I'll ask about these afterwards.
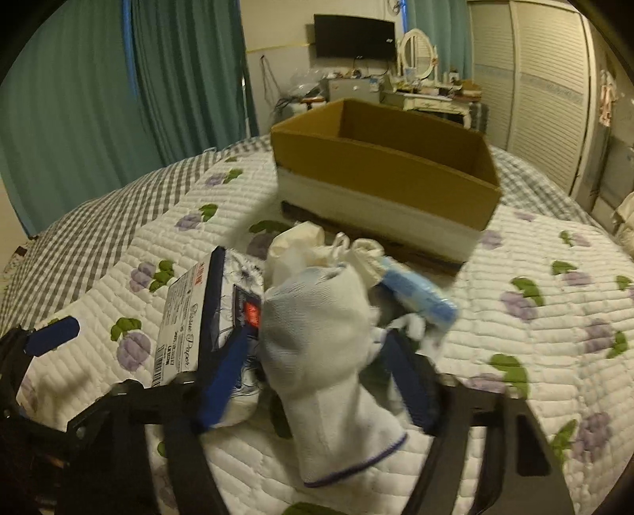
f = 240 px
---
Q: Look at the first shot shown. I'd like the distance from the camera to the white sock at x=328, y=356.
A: 100 millimeters
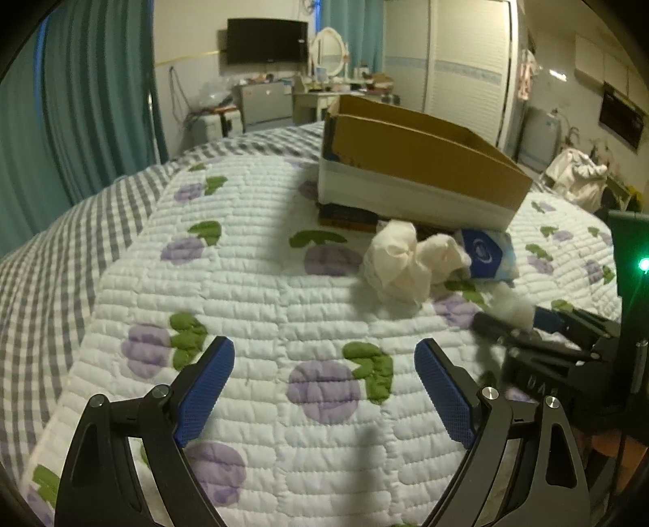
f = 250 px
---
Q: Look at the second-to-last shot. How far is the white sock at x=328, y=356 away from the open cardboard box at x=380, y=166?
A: 153 millimeters
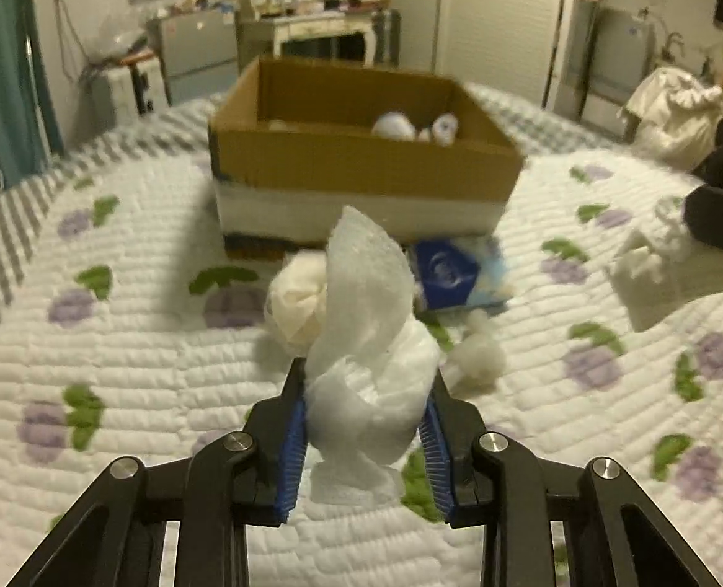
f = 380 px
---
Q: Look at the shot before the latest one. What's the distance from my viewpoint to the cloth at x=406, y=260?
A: 167 millimeters
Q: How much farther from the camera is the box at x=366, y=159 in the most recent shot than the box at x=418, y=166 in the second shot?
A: 44 millimeters
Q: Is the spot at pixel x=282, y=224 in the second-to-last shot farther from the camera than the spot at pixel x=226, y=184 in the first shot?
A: no
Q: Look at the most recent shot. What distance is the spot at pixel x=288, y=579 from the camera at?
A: 148 millimeters
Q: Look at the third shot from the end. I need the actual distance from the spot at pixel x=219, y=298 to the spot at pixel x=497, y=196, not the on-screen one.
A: 214 millimeters
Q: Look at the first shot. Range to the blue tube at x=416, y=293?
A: 153 millimeters
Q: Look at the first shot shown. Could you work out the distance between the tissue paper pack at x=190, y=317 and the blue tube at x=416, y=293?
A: 145 millimeters
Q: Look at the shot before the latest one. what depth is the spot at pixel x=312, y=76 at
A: 1703 millimeters
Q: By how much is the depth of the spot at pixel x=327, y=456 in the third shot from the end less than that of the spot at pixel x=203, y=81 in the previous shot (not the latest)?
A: 1216 millimeters
